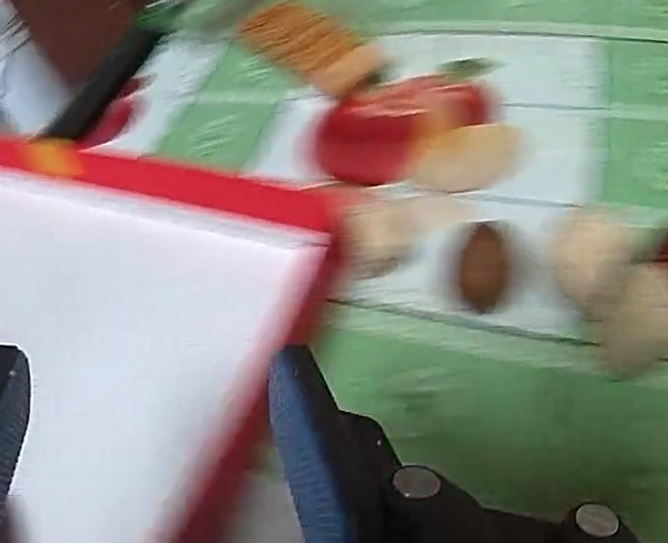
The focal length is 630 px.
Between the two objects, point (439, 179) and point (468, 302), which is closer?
point (468, 302)

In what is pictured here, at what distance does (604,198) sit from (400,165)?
0.078 m

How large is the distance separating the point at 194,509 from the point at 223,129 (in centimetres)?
18.1

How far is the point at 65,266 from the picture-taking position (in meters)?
0.235

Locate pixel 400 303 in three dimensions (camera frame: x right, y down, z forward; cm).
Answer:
(2.1, 1.0, 20.1)

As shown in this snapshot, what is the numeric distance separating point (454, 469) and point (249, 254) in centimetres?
10.3

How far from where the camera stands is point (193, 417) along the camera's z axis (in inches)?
7.36

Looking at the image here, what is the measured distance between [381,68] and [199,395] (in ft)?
0.532

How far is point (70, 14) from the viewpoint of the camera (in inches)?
55.27

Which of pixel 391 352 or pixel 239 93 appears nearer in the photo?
pixel 391 352

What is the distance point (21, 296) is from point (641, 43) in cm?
27.9

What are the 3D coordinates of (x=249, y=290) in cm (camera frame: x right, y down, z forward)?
(-2.8, 0.6, 21.1)

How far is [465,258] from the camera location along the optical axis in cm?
18.3

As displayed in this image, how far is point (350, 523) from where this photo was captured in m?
0.079

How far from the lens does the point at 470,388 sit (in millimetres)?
178

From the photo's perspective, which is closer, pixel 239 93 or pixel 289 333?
pixel 289 333

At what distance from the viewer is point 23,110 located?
66.85 inches

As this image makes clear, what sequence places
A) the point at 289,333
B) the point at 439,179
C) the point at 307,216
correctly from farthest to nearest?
the point at 439,179 → the point at 307,216 → the point at 289,333

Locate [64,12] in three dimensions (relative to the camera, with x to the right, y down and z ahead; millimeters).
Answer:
(-661, -659, 1399)

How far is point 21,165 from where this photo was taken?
259mm

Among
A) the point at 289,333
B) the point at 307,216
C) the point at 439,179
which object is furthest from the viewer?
the point at 439,179

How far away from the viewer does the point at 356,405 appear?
0.605 feet

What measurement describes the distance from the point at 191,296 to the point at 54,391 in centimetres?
5.8
